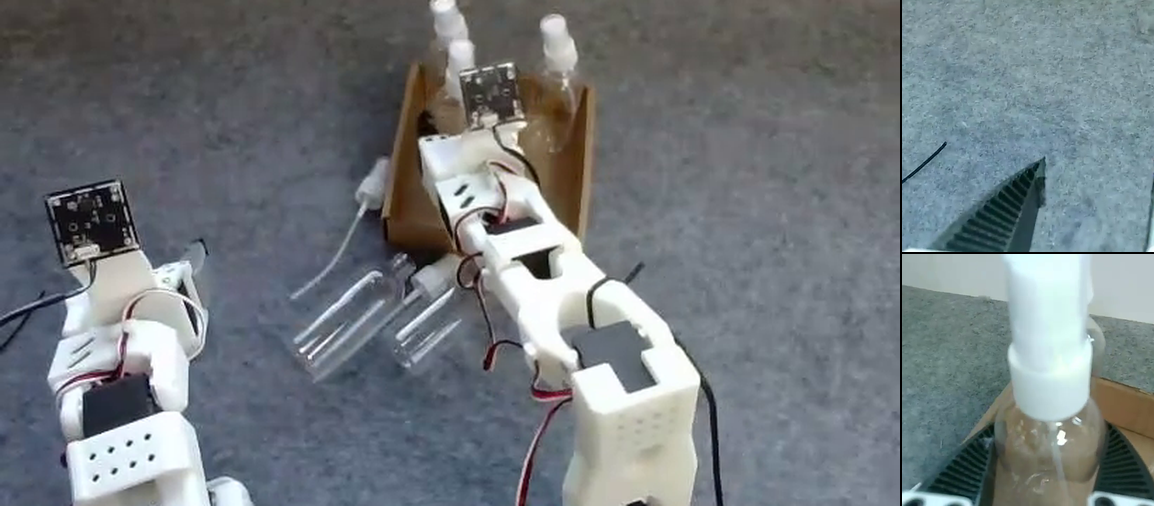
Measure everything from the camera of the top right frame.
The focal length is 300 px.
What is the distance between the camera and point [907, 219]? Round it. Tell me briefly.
The estimated depth of point [907, 219] from the camera is 8 inches.
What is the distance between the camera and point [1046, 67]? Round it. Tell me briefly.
The estimated depth of point [1046, 67] from the camera is 10 inches.
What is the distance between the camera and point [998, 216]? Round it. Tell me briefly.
The estimated depth of point [998, 216] from the camera is 4 inches.
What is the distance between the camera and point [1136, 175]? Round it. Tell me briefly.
The estimated depth of point [1136, 175] from the camera is 8 inches.
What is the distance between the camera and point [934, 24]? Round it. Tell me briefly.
The estimated depth of point [934, 24] from the camera is 11 inches.
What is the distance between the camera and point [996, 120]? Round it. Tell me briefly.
The estimated depth of point [996, 120] from the camera is 9 inches.
